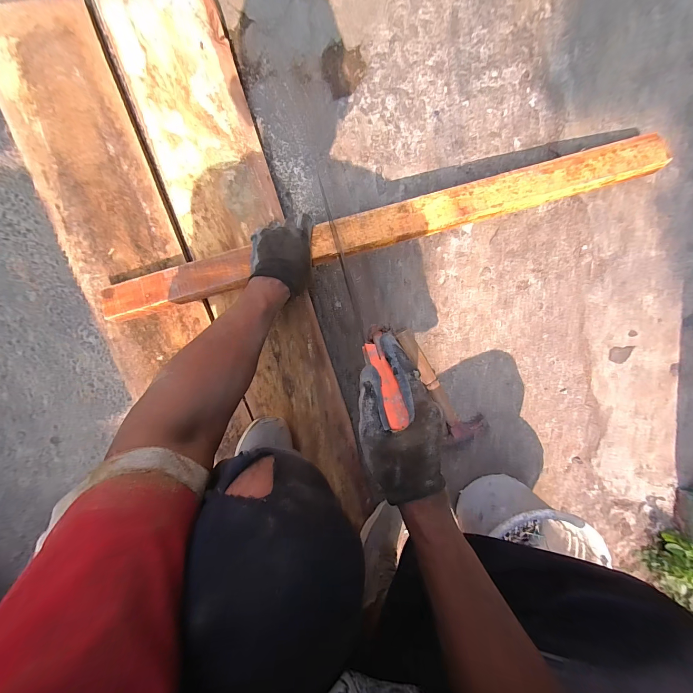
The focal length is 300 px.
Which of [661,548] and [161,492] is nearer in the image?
[161,492]

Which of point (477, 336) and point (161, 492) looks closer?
point (161, 492)

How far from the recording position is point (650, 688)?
1.018 ft

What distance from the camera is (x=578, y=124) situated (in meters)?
0.523

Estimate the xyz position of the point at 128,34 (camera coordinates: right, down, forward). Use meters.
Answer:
(-0.332, -0.475, 0.462)

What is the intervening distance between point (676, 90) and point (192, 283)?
838 millimetres

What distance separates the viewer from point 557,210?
1.816 feet

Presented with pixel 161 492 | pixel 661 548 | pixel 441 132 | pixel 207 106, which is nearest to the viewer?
pixel 161 492

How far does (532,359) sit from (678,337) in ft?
0.834

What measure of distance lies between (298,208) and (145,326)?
0.346 meters

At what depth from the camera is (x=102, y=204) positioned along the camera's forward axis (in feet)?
1.636

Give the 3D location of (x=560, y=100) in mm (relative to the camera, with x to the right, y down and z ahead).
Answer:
(365, -420, 519)

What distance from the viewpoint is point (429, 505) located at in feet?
0.912

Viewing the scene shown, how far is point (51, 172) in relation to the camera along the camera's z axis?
1.578 feet

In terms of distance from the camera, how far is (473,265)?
582 millimetres

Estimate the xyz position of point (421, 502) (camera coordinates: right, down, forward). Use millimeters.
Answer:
(69, 143, 279)

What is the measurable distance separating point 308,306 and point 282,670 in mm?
465

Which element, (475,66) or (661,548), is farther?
(661,548)

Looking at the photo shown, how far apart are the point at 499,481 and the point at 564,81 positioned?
2.416 ft

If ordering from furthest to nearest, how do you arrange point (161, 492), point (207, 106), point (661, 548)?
point (661, 548)
point (207, 106)
point (161, 492)

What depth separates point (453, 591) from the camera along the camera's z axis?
26.6cm

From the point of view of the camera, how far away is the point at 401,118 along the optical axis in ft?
1.763

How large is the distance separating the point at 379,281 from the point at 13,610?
22.17 inches
